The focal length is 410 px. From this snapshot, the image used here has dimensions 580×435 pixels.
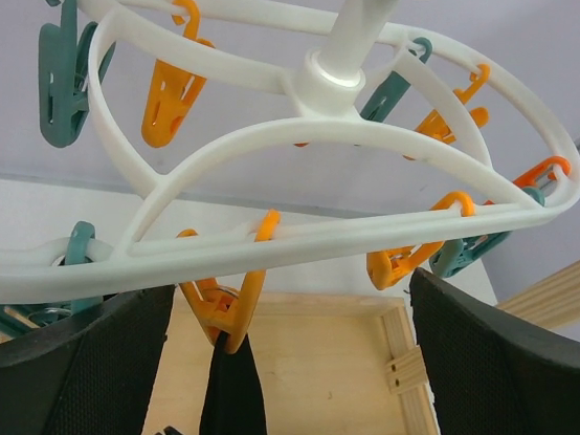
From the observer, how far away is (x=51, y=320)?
0.356 ft

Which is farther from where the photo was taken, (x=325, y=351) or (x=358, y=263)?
(x=358, y=263)

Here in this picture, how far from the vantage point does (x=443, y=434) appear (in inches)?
4.41

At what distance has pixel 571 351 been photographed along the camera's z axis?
0.07 meters

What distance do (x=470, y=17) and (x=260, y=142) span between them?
47.9cm

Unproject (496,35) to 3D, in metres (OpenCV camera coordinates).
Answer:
(0.265, -0.234, 0.525)

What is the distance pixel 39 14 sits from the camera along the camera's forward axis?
43.0 cm

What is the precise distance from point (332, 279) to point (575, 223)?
0.47 metres

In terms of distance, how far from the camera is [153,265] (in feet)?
0.31

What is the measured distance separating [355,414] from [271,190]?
15.18 inches

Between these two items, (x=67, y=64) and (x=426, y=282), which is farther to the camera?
(x=67, y=64)

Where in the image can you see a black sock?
[232, 414]

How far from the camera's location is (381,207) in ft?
2.71

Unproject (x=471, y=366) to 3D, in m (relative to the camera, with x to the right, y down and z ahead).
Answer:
(0.042, 0.034, 0.093)

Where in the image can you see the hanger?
(266, 142)

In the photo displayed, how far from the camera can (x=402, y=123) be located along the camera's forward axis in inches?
25.02

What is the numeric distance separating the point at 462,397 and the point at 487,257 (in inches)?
35.88

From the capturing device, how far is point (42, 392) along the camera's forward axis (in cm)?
7.4

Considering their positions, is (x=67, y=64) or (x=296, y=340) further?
(x=296, y=340)
